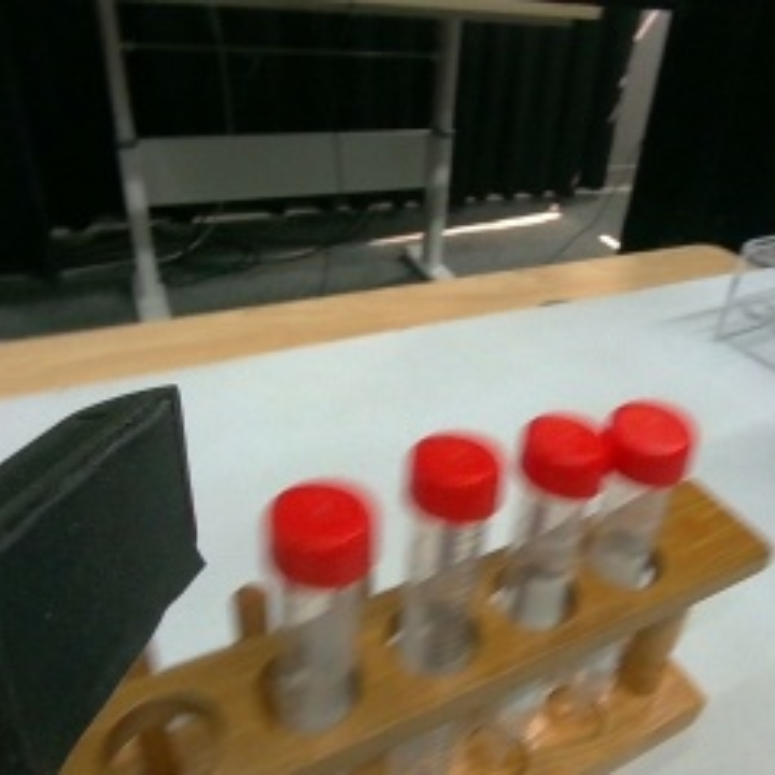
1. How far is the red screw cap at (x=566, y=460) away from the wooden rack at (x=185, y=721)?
Looks like 9.9 cm.
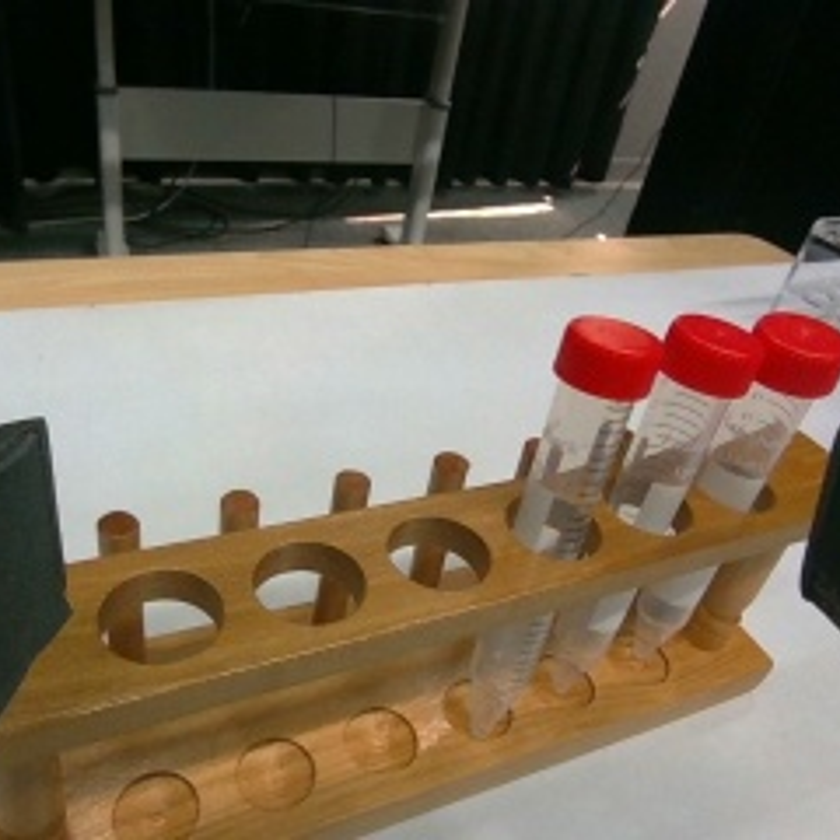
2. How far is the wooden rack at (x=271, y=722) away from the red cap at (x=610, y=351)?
Looks like 13.1 cm.
